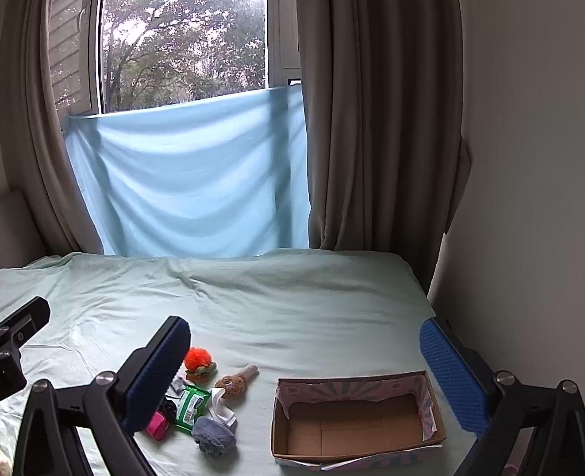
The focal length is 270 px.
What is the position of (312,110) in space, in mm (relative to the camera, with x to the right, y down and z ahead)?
(56, -384, 759)

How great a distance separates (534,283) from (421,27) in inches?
31.56

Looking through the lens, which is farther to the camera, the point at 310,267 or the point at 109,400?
the point at 310,267

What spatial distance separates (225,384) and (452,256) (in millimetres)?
792

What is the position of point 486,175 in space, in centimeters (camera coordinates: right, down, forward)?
(54.1, -17.8, 61.3)

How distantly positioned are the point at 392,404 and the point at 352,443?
11.5 cm

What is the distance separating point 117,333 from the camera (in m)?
0.623

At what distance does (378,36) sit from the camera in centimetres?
64.9

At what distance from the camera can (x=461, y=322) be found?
0.727 metres

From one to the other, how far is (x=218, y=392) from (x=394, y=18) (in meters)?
1.075

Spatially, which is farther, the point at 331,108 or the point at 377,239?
the point at 377,239

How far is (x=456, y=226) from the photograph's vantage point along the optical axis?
2.601 feet

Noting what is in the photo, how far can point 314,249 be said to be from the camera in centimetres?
87.0

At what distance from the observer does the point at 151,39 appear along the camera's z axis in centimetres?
84.8

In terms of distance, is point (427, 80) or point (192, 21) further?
point (192, 21)

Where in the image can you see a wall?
(546, 161)

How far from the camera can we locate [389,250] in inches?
37.40

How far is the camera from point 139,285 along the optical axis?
0.806 metres
